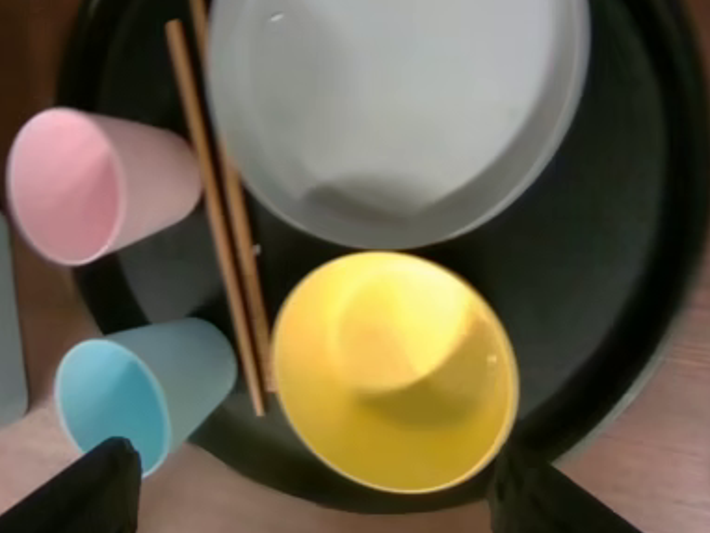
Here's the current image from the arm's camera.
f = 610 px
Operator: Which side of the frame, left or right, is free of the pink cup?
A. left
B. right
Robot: B.
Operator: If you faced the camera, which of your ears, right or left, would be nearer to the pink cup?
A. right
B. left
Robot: A.
